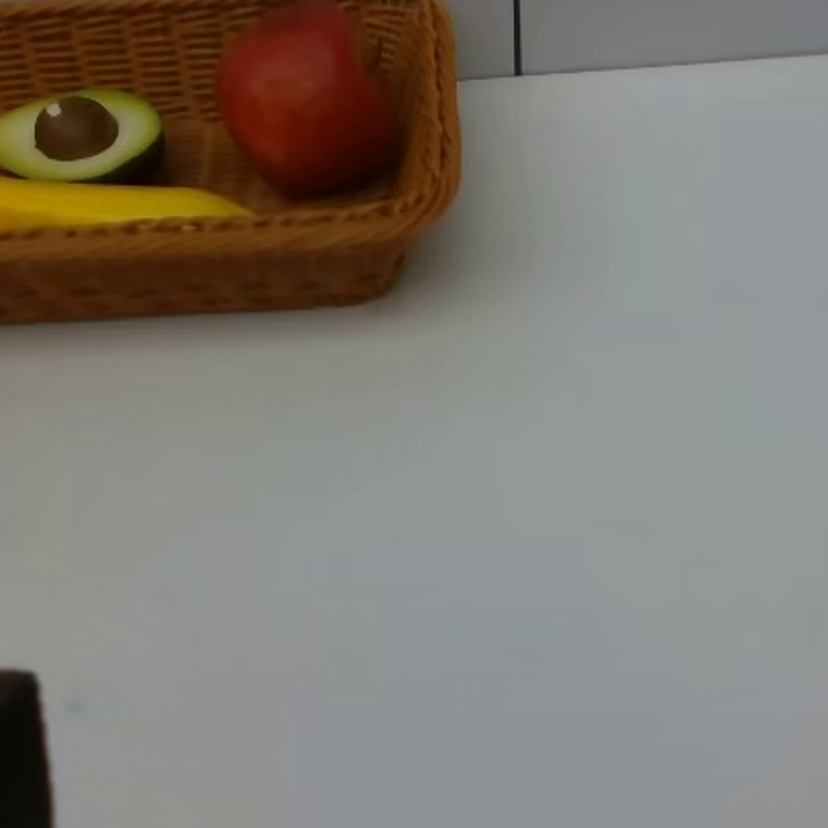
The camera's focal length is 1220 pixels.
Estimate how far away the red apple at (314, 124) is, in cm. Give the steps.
Real size ≈ 7.9 cm
Edge pixels: (265, 17), (342, 183)
Size in the image = √((342 − 265)² + (183 − 17)²) = 183 px
Depth = focal length × real size / size in the image = 1220 × 7.9 / 183 = 52.7 cm
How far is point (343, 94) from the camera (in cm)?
53.5
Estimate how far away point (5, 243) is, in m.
0.480
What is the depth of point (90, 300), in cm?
52.7
